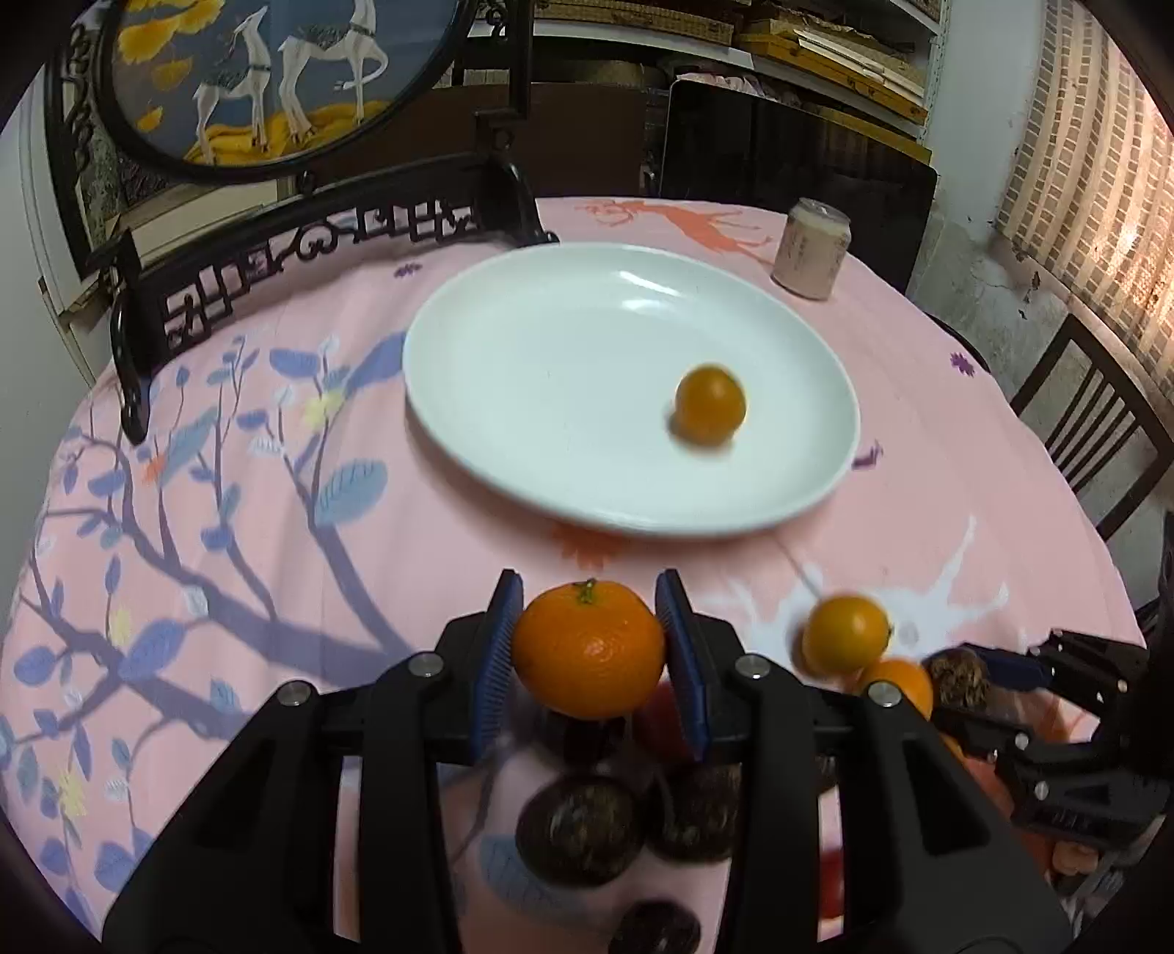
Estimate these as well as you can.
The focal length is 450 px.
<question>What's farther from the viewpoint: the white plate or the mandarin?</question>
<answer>The white plate.</answer>
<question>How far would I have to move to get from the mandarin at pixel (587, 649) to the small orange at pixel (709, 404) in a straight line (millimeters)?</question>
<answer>About 149 millimeters.</answer>
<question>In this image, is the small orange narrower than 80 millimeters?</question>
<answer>Yes.</answer>
